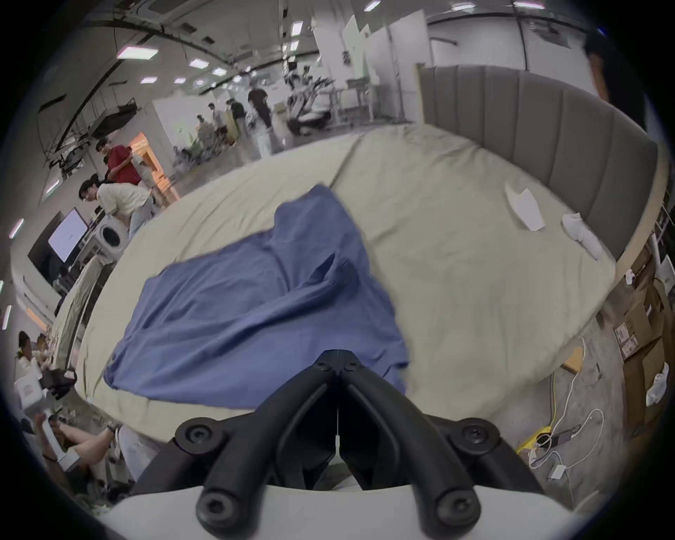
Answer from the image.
**Question:** how far away is the point at column 434, row 386 from the point at column 407, row 390
Use cm. A rough figure will do.
**Answer:** 3

**Question:** Estimate the depth separation of the point at column 212, row 129 relative to the point at column 270, row 159. Use cm. A rough figure will do.
**Answer:** 338

**Question:** how about the point at column 434, row 386, is it farther than 9 cm from the camera
**Answer:** Yes

**Question:** What depth would a depth sensor at the camera report for the point at column 230, row 354 (cm)? A rough figure will do.
**Answer:** 23

**Question:** Estimate the distance between the camera and the point at column 213, row 252. Use cm. A rough figure will do.
**Answer:** 42

**Question:** Tell me the distance from the viewpoint to the point at column 407, row 390. Use cm. A rough figure will do.
**Answer:** 18

